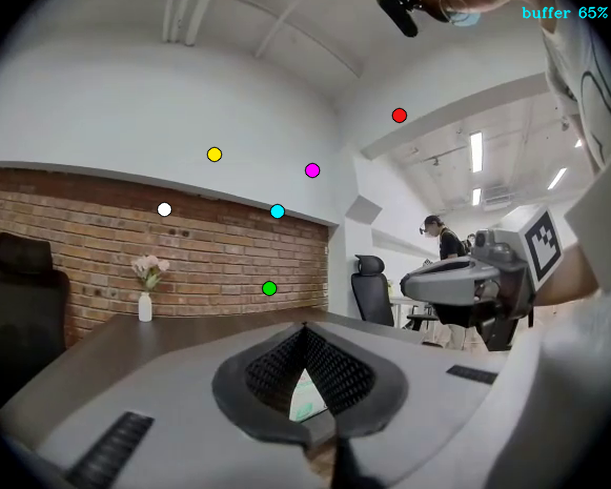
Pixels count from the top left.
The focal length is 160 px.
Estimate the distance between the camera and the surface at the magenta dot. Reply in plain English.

Measured from the camera, the surface at the magenta dot is 49.6 inches away.

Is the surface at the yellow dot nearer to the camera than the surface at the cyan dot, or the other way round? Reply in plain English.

Between the surface at the cyan dot and the surface at the yellow dot, the one closer to the camera is the surface at the yellow dot.

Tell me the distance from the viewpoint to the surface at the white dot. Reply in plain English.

The surface at the white dot has a depth from the camera of 27.4 inches.

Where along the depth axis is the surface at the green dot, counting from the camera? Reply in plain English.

From the viewpoint of this photo, the surface at the green dot is 40.4 inches away.

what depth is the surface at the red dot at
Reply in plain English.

From the lens, the surface at the red dot is about 40.7 inches away.

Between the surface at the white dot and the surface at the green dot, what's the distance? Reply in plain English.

The distance separating the surface at the white dot and the surface at the green dot is roughly 31.6 inches.

